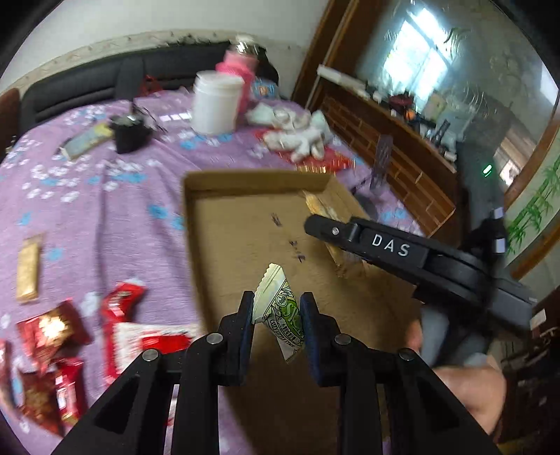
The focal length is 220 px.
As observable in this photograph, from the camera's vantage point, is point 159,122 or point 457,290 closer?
point 457,290

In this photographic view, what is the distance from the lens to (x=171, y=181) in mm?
244

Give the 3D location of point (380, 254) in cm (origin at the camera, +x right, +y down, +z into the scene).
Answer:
(5.1, 0.6, 9.7)

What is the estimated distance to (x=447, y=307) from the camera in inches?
3.69

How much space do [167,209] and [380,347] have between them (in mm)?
278

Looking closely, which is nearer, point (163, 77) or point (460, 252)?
point (460, 252)

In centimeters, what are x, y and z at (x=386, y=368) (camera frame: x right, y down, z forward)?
(4.0, 4.6, 6.1)

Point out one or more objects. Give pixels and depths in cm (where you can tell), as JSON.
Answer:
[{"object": "shallow cardboard box", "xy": [224, 224], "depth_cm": 23.1}, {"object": "purple flowered tablecloth", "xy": [105, 196], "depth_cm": 19.7}, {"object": "golden bar", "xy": [320, 207]}, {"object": "green-and-white snack packet", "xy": [282, 308], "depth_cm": 11.2}, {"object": "flat packet", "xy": [88, 140]}]

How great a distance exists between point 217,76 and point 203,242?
299 mm

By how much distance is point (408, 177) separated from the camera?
0.767m

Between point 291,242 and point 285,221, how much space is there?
0.102ft

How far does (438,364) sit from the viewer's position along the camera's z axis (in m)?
0.087

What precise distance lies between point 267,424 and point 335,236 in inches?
6.23

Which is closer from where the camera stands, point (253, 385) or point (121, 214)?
point (253, 385)

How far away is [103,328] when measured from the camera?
0.127m

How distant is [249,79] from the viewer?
35.5 cm

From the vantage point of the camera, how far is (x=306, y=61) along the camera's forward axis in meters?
1.118

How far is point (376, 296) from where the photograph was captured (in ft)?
0.747
